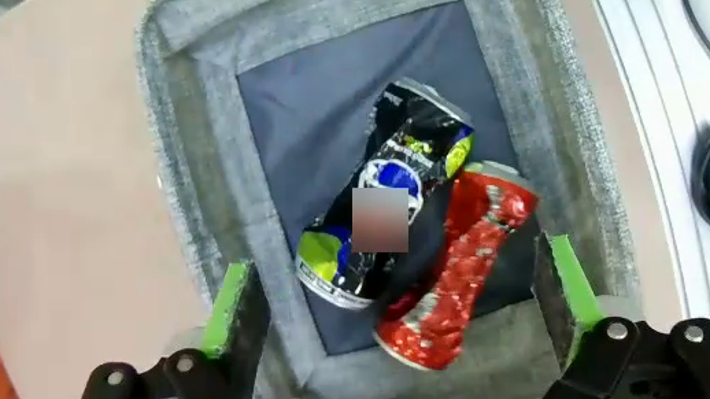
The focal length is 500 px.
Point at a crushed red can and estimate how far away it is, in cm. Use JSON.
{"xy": [466, 262], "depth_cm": 26.6}
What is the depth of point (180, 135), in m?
0.271
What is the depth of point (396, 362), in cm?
30.6
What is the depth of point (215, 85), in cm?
32.0
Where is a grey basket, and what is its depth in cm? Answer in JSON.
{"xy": [187, 139], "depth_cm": 27.9}
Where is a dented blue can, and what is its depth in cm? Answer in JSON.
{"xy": [391, 198], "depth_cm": 27.2}
